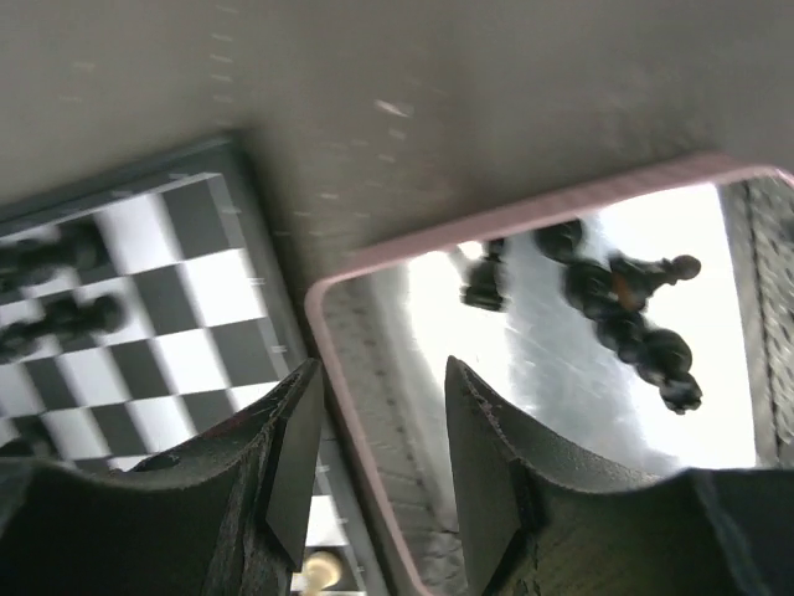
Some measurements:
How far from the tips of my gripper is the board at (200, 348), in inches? ~5.7 in
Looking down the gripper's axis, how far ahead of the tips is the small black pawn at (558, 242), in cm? ~5.6 cm
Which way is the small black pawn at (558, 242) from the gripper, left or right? right
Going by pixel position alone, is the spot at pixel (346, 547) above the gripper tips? no
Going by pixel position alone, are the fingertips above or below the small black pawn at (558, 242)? below
